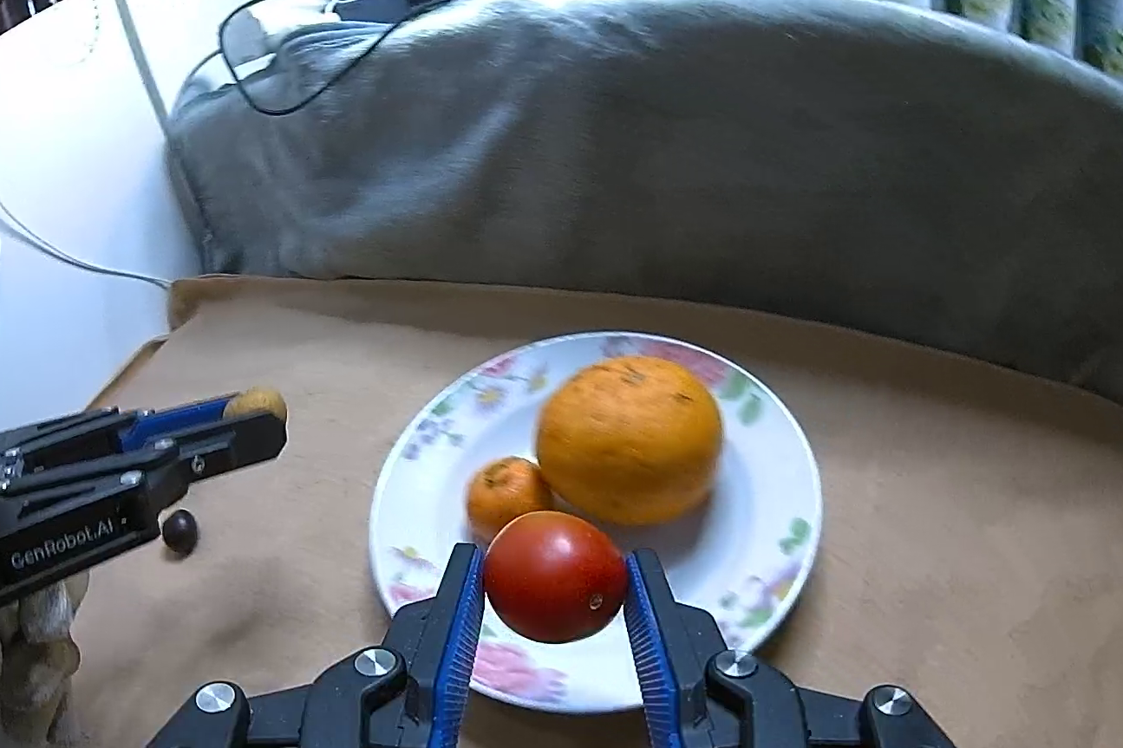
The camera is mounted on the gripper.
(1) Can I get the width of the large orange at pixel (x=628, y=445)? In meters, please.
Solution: 0.068 meters
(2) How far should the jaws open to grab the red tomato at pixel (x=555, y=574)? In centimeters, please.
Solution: 3.1 centimeters
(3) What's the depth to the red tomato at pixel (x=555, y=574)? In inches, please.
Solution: 4.2 inches
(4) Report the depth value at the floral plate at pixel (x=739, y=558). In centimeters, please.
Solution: 18.7 centimeters
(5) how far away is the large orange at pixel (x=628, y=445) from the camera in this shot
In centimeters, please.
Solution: 18.0 centimeters
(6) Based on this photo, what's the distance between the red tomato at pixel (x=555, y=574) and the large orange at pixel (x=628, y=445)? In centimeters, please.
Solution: 8.1 centimeters
